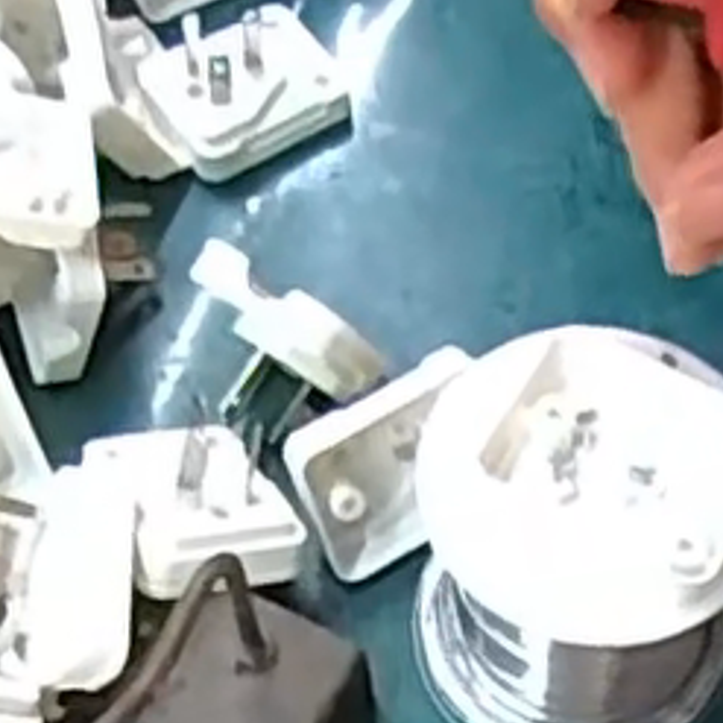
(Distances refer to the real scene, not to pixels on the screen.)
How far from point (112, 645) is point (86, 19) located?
0.602ft

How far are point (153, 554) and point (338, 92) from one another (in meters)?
0.152

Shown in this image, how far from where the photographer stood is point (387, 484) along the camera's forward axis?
380 mm

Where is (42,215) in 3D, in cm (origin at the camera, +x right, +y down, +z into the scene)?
(-7.3, -3.3, 38.1)

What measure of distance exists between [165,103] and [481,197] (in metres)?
0.085

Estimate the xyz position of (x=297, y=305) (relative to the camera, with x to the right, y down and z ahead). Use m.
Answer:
(-0.014, -0.012, 0.368)

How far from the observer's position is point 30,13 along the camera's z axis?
0.436 m

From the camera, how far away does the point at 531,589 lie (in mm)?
302

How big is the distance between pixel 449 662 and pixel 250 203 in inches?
5.55

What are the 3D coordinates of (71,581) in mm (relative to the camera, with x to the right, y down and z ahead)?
(-58, 44, 336)

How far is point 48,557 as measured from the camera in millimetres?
339

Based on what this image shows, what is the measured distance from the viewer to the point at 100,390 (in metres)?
0.410

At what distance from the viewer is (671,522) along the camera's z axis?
1.007 feet

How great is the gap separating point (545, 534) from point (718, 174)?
7.2cm

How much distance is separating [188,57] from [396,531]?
141 mm

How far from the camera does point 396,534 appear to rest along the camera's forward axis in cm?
37.9

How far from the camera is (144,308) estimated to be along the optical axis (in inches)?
16.45

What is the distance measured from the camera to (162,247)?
428 millimetres
